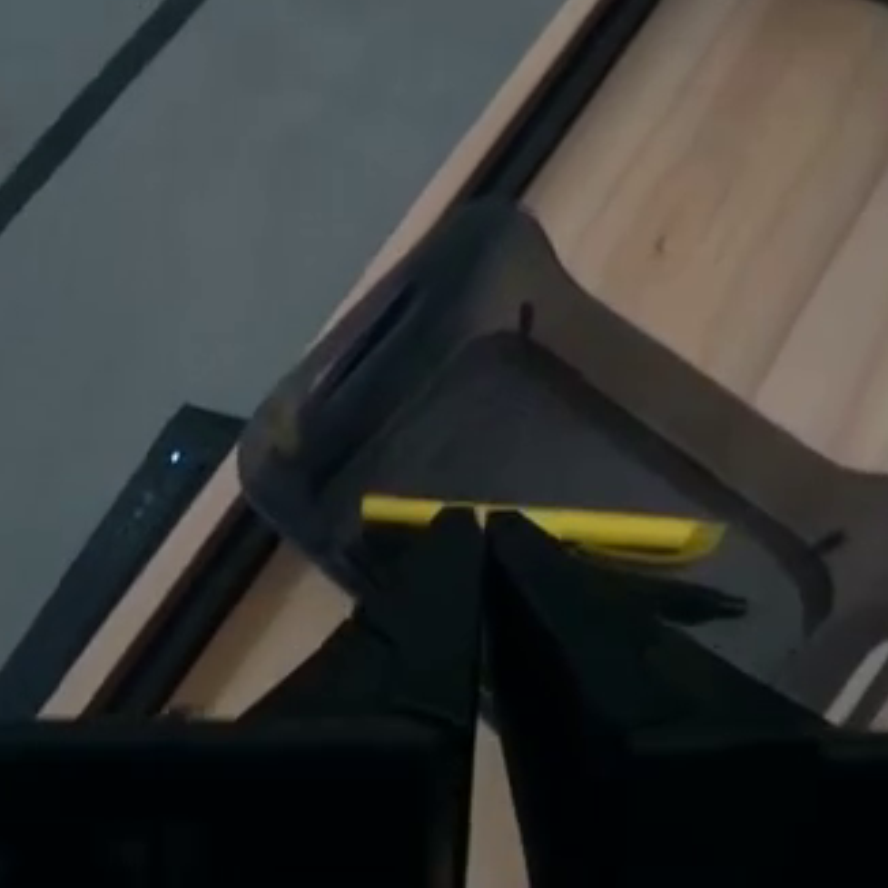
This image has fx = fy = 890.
how far is the yellow pen at 646,537 in front of gripper along the direction its pointing
Measure in meters. Number only. 0.193
Sideways, where's the yellow pen at 646,537 compared to the fingertips, in meters? Number only. Use signs: + is left. -0.075
